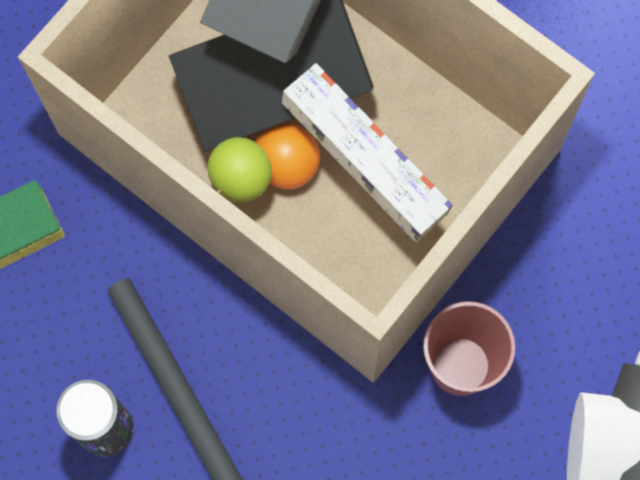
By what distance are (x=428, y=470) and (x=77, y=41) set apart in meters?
0.516

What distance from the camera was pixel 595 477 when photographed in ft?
4.429

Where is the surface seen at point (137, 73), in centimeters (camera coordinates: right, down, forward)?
(-18.3, -16.7, 165.8)

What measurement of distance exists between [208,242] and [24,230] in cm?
18.0

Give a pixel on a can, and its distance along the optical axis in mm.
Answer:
(95, 418), 1441 mm

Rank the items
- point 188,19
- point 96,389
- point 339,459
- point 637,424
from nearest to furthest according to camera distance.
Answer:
point 637,424 → point 96,389 → point 339,459 → point 188,19

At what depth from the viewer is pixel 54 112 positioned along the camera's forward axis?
1549 millimetres

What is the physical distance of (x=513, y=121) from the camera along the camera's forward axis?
63.82 inches

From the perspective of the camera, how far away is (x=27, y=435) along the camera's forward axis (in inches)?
61.92

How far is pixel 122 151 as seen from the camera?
146.8 centimetres

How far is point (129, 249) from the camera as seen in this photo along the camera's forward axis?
1616mm

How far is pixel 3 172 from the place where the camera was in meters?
1.637

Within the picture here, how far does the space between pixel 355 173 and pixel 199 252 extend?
0.195 m

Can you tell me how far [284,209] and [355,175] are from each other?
127 mm

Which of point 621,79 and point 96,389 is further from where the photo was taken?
point 621,79

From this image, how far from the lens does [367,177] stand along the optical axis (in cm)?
149.5

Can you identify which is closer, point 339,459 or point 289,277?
point 289,277

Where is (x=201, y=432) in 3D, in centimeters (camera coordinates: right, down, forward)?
(-11.1, 18.1, 154.6)
